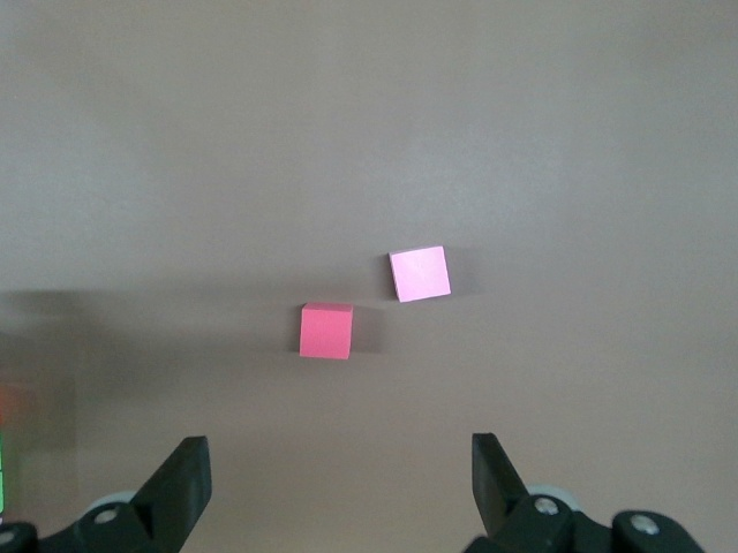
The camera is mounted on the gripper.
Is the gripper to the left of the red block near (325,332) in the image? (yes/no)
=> No
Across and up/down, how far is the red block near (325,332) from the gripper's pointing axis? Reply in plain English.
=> The alignment correction needed for the red block near (325,332) in the gripper frame is 4cm left and 5cm down.
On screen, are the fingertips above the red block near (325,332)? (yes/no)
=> No.
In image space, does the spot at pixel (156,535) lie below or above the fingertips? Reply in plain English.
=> In the camera image, the spot at pixel (156,535) is below the fingertips.
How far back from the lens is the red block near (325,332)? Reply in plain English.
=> In this image, the depth of the red block near (325,332) is roughly 54cm.
